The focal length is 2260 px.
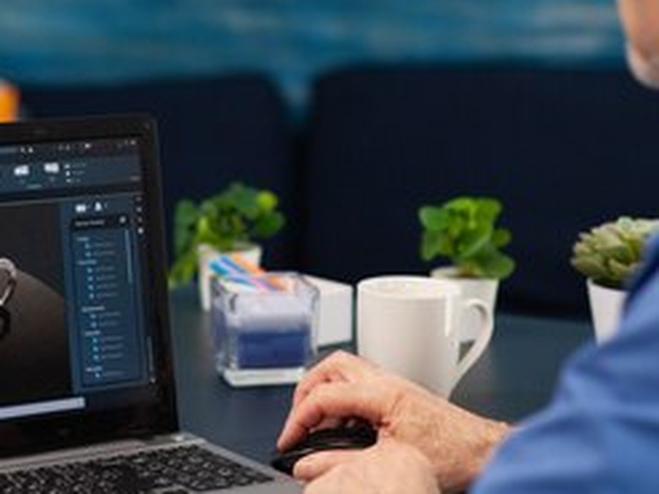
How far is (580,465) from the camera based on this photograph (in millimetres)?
1075

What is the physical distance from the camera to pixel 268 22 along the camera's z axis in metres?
4.56

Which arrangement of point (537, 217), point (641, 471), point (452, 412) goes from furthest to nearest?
point (537, 217), point (452, 412), point (641, 471)

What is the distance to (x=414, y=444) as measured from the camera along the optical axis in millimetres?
1776

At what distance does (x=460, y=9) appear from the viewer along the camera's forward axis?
14.9ft

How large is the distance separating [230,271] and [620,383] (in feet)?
4.19

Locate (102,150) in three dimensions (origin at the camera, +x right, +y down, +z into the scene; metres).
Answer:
(-0.19, -0.08, 1.91)

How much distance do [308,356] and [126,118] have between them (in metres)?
0.41

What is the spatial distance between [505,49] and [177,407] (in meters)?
2.71

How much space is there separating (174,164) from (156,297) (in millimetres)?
2415

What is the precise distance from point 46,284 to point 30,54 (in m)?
2.80

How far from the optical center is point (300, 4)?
4.56 meters

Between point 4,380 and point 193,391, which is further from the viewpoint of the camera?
point 193,391

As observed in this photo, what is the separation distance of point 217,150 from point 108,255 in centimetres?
245

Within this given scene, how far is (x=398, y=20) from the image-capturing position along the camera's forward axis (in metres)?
4.56

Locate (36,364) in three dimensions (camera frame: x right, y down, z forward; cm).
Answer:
(-24, 10, 184)

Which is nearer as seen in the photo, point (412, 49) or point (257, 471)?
point (257, 471)

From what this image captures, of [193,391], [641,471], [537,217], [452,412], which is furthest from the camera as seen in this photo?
[537,217]

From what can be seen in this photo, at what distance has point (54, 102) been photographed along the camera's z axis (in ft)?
14.4

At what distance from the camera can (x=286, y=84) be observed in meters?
4.58

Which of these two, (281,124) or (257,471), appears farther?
(281,124)

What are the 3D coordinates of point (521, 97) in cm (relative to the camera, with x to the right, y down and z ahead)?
(37, -29, 435)

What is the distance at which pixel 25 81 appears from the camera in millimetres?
4581
